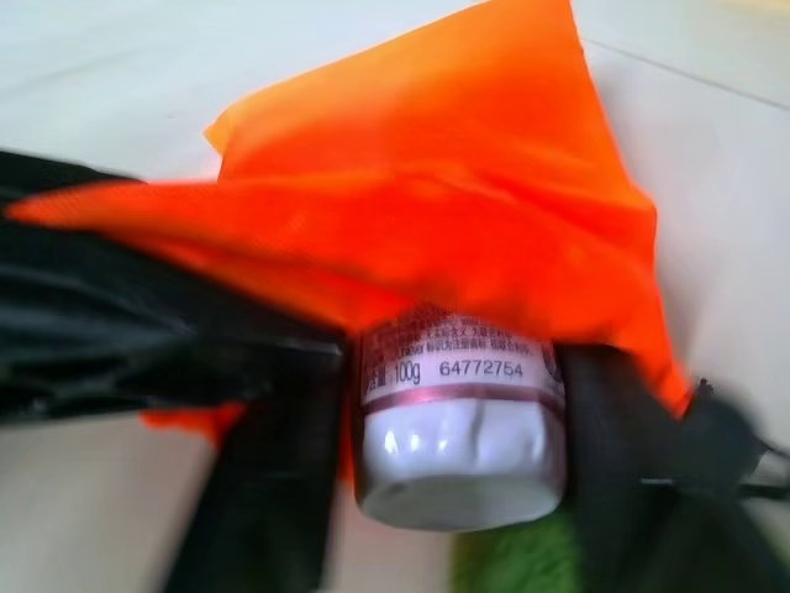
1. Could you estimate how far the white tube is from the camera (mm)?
around 65 millimetres
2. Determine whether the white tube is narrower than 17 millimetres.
no
